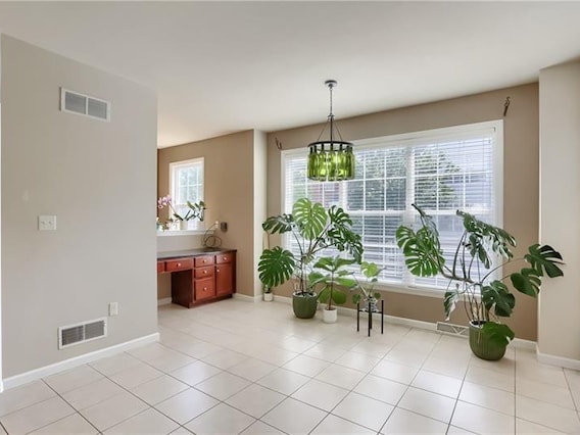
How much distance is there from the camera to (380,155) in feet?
14.2

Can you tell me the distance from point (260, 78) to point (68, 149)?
1.84m

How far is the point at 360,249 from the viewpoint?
409cm

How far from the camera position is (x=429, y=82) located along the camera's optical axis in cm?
335

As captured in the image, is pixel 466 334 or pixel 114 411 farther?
pixel 466 334

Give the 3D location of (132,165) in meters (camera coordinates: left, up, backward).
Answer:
(1.59, 0.52, -3.35)

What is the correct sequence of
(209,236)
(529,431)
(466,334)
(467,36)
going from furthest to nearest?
(209,236)
(466,334)
(467,36)
(529,431)

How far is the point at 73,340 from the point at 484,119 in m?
4.56

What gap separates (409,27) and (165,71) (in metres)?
2.13

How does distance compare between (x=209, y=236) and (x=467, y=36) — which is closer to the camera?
(x=467, y=36)

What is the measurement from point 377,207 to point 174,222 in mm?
3369

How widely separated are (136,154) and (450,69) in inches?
124

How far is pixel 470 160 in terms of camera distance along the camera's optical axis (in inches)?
146

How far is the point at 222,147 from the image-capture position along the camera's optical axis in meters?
5.56

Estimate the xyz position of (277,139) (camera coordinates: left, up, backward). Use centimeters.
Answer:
(20, 123, -527)

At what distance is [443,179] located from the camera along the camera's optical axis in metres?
3.85

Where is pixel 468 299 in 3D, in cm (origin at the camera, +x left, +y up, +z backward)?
(-195, -90, -369)

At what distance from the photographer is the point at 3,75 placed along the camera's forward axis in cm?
248

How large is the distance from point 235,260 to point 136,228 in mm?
2203

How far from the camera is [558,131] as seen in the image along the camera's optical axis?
9.75 ft

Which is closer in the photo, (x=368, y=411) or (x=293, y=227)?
(x=368, y=411)

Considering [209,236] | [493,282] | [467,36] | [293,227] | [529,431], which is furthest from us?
[209,236]

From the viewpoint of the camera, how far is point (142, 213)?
135 inches
